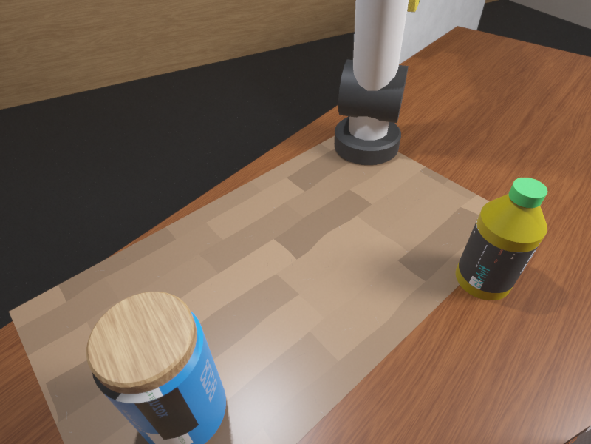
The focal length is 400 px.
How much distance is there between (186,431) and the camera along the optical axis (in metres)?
0.319

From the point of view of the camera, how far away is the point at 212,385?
325 mm

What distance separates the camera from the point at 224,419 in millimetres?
374

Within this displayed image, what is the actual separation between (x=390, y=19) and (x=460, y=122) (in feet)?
1.039

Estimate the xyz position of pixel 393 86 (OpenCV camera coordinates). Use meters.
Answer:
(0.138, -0.190, 0.559)

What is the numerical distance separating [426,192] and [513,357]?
0.262 metres

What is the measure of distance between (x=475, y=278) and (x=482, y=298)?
0.031 m

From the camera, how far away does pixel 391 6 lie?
46.5 cm

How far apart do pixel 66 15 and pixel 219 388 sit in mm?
2601

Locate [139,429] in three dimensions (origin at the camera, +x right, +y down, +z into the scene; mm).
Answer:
(-121, 162, 311)

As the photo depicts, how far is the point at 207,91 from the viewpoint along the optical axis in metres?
2.491

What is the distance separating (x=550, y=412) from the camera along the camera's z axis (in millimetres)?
373

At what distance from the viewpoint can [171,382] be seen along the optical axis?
27.0 cm

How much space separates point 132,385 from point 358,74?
47.5cm

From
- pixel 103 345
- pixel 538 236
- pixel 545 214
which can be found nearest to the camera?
pixel 103 345

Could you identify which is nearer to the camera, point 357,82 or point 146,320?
point 146,320

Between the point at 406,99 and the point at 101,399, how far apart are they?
0.708 meters

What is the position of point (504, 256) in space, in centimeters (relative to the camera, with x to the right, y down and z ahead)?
(21.3, 3.5, 40.7)

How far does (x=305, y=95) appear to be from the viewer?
243.3 cm

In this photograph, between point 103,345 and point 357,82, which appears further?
point 357,82

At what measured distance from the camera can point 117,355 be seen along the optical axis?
26.7 cm

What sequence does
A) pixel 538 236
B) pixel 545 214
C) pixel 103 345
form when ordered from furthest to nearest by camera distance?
pixel 545 214, pixel 538 236, pixel 103 345
